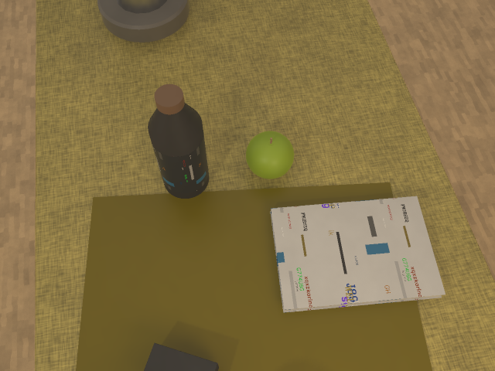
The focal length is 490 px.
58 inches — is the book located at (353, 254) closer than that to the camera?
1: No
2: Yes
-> 2
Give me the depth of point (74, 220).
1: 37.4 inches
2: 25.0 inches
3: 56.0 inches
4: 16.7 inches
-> 2
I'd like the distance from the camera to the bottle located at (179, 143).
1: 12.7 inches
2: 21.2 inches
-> 2
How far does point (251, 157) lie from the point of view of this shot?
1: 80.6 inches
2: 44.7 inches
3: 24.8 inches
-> 3
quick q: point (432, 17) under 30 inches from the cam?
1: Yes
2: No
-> 2
